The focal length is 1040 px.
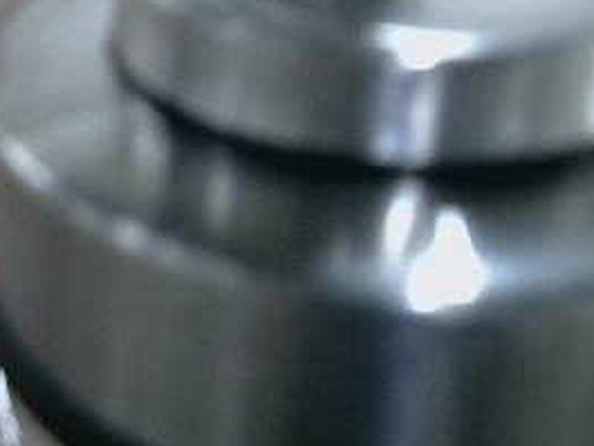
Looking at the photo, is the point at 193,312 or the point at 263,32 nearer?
the point at 193,312

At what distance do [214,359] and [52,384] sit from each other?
0.175 ft

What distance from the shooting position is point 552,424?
0.309 metres

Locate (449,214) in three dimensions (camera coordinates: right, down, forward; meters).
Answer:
(0.047, -0.003, 0.333)

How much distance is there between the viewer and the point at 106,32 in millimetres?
403

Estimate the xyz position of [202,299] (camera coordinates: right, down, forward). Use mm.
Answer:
(-25, 21, 279)

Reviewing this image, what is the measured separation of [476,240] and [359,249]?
1.64 inches

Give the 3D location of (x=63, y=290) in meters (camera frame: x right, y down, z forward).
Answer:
(-0.067, 0.020, 0.296)

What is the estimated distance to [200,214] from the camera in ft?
0.983

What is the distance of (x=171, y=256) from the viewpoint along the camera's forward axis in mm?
282

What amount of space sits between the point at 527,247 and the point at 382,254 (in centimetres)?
5.2

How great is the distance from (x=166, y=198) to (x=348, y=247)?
0.180 ft

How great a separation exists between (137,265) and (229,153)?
0.065 meters

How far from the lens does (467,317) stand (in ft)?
0.967

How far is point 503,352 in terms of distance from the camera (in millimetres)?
300

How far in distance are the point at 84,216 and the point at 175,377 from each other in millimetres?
54

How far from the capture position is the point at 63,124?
34.2 centimetres

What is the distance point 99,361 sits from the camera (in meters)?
0.290

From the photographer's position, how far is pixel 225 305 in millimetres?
278
